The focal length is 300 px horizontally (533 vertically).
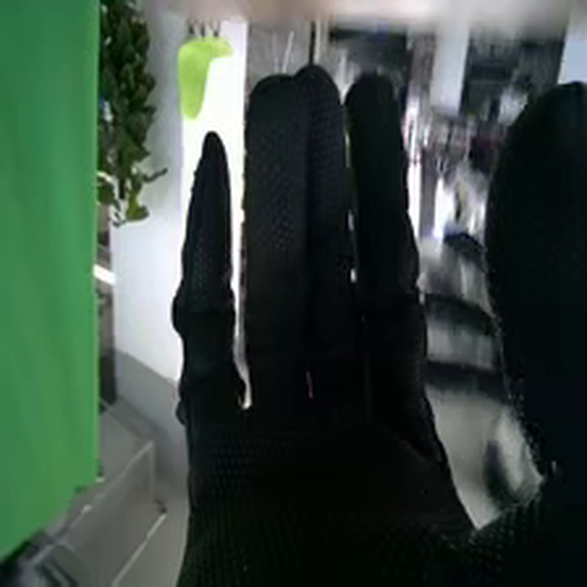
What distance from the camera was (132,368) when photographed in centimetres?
387.0

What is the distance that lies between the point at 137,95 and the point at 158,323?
58.59 inches

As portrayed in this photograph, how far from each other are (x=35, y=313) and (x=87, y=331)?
0.217 metres

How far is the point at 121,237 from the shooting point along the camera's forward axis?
11.981ft

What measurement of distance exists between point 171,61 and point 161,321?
168.7 centimetres

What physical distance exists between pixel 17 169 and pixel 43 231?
0.480 ft

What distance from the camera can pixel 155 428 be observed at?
387.1 centimetres

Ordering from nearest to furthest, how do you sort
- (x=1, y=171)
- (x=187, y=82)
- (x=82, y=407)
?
(x=1, y=171)
(x=82, y=407)
(x=187, y=82)

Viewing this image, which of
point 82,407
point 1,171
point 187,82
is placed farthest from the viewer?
point 187,82

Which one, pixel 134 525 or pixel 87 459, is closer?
pixel 87 459

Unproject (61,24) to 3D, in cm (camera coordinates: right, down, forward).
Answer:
(-81.4, -52.0, 101.9)

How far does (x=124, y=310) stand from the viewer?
3787mm

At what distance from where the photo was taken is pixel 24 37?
93.1 centimetres

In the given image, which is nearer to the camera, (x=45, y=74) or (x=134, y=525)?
(x=45, y=74)

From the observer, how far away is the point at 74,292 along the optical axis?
47.59 inches

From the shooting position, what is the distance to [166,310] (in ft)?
11.738

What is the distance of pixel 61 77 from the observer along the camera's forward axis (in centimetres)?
104.3

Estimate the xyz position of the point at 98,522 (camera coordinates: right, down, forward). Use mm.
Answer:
(-2251, 1481, 3333)

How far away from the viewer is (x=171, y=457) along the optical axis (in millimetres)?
3855

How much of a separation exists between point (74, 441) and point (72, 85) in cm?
85.8

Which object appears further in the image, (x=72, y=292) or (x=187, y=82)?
(x=187, y=82)

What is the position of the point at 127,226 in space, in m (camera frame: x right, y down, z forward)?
(-2.070, -0.446, 3.601)

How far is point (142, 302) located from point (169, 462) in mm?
1229
